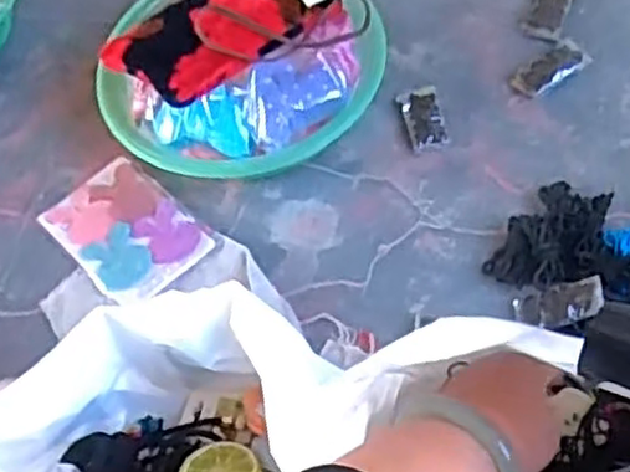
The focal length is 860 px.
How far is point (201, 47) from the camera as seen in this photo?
0.66m

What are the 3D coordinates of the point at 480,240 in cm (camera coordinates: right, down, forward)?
(13.5, 0.3, 69.5)

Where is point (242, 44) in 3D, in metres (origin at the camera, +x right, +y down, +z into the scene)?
(-0.053, -0.144, 0.669)

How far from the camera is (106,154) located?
80.5 centimetres

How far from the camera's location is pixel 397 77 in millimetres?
801

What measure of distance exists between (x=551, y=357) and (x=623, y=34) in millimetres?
535

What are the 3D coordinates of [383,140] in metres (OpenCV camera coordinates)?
(0.061, -0.083, 0.762)

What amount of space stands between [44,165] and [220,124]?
0.680 feet

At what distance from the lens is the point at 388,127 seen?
768mm

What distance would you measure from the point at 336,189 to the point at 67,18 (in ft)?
1.23

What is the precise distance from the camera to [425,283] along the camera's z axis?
0.68 m

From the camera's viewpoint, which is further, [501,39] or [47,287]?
[501,39]

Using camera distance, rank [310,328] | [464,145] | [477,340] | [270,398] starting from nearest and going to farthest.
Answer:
[477,340] → [270,398] → [310,328] → [464,145]

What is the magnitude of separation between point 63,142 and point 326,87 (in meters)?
0.27

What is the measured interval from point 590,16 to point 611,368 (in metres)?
0.56

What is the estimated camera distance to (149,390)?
0.61 m

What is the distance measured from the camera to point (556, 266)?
651mm

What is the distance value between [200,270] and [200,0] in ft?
0.70

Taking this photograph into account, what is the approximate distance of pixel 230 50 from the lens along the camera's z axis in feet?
2.17

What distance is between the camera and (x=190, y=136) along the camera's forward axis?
0.70 m

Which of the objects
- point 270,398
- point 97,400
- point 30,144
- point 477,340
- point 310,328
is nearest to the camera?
point 477,340

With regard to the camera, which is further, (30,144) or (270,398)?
(30,144)
